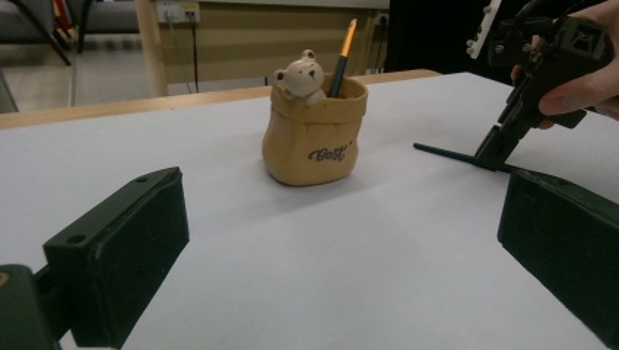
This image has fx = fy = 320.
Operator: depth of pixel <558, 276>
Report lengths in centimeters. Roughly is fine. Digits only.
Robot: 8
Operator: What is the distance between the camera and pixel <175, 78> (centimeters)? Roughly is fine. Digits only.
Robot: 149
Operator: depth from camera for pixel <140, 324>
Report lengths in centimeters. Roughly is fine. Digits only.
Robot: 16
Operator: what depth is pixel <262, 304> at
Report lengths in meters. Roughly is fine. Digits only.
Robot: 0.17
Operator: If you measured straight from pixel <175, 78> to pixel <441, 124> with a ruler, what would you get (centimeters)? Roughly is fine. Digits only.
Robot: 140
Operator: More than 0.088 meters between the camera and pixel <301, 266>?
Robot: Yes
